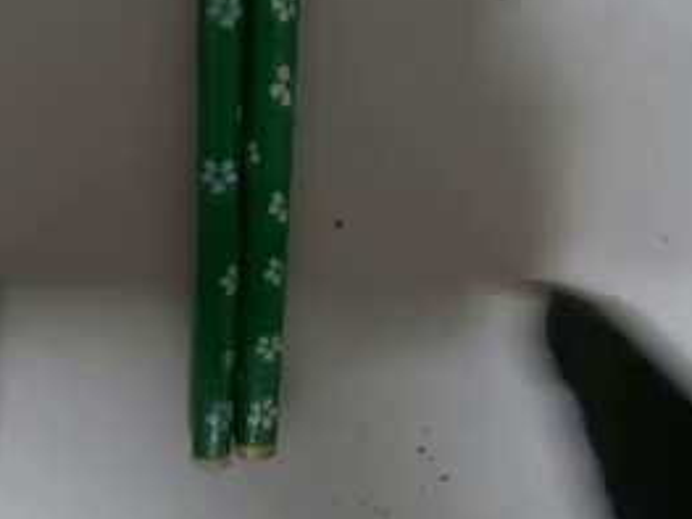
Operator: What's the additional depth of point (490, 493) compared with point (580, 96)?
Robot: 0.023 metres
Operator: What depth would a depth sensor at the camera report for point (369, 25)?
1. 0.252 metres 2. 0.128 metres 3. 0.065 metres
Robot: 2
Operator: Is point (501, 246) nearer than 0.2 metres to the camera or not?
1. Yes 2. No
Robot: 1
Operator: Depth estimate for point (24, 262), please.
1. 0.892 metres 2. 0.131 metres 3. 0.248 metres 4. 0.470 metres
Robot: 2
